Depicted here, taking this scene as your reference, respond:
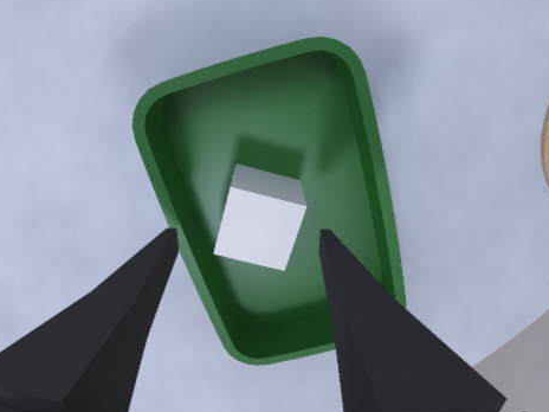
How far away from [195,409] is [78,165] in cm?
20.5

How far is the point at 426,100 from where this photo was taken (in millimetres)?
189

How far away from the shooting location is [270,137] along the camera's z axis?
0.192 m

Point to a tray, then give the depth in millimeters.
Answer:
(283, 137), 192 millimeters

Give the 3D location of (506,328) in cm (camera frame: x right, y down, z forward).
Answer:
(17.9, 9.7, 25.6)

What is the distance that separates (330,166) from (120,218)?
0.396 feet

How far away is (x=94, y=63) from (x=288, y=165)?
11.4cm

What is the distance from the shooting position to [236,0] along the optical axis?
0.168 meters

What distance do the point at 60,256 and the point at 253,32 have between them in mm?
177

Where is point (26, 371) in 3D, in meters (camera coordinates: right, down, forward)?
(-0.054, 0.037, 0.069)

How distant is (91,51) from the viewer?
0.572ft

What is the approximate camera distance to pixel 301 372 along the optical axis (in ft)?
0.857

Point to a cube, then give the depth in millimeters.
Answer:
(260, 218), 172 millimeters

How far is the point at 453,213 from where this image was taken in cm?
21.5

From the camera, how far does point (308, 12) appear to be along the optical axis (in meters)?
0.171

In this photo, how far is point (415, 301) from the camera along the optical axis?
23.9 centimetres
